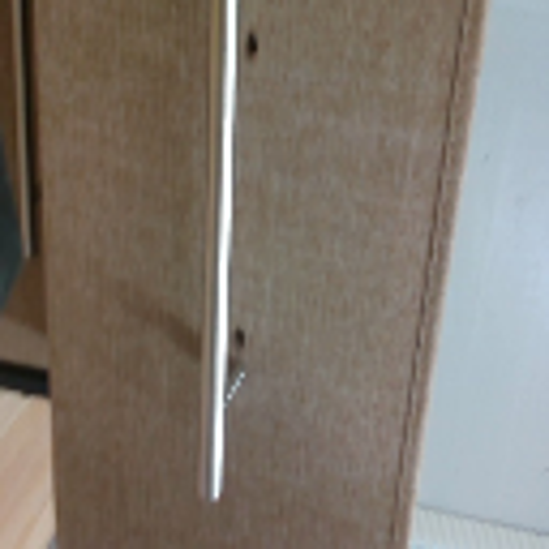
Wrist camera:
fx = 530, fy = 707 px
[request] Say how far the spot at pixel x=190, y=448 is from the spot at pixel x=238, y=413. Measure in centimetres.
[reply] 2.6 centimetres
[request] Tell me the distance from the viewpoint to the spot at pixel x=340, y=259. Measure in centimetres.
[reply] 19.8 centimetres
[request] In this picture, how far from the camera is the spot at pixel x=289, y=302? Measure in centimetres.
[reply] 20.5 centimetres
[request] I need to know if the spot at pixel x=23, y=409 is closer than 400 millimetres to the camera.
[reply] no
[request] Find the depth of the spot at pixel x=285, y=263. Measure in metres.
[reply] 0.202 metres
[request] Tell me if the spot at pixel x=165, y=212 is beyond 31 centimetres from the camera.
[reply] no
